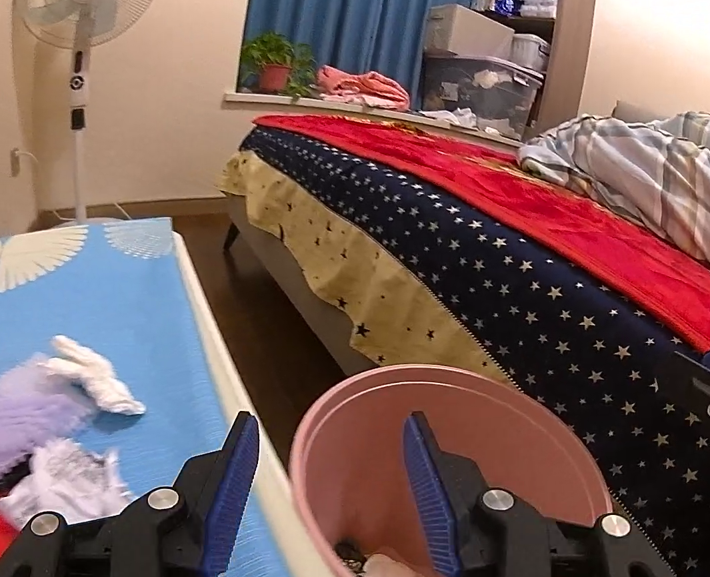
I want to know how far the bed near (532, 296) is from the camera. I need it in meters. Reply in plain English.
Along the camera's viewing axis, the bed near (532, 296) is 0.347 meters out.
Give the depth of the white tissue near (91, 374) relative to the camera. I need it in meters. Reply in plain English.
The camera sees the white tissue near (91, 374) at a depth of 0.233 meters.
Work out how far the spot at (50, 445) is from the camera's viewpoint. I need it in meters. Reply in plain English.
The depth of the spot at (50, 445) is 0.166 meters.
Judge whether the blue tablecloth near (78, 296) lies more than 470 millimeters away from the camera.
No.
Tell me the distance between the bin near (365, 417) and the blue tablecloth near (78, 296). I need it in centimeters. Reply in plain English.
From the bin near (365, 417) to the blue tablecloth near (78, 296) it is 31.8 centimeters.
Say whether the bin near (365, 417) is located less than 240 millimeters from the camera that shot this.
No.
